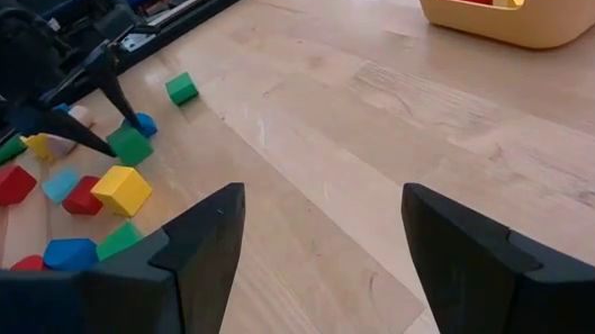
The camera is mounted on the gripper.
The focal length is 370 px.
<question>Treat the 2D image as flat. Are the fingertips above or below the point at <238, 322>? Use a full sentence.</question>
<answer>In the 2D image, the fingertips are above the point at <238, 322>.</answer>
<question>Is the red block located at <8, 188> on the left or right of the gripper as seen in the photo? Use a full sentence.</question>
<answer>To grasp the red block located at <8, 188>, the jaws have to slide left.</answer>
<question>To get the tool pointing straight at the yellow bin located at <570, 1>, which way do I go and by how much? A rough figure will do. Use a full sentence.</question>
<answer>In its own frame, the gripper should go toward the yellow bin by 18 centimeters to the right and 5 centimeters up.</answer>
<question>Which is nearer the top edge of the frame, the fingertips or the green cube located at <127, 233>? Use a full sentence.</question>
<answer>The fingertips are closer to the top edge than the green cube located at <127, 233>.</answer>
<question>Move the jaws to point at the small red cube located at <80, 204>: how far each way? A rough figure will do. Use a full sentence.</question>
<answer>To center the small red cube located at <80, 204> on the tool axis, the gripper moves 19 centimeters to the left and 12 centimeters down.</answer>
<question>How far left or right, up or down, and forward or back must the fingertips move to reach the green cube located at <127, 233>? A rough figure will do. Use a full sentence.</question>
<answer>In gripper coordinates, the offset from the fingertips to the green cube located at <127, 233> is 12 centimeters to the left, 10 centimeters down and 12 centimeters forward.</answer>
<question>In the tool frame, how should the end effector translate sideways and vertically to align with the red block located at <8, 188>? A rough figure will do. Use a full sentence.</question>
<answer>The in-plane displacement from the gripper axis to the red block located at <8, 188> amounts to 31 centimeters to the left and 14 centimeters down.</answer>
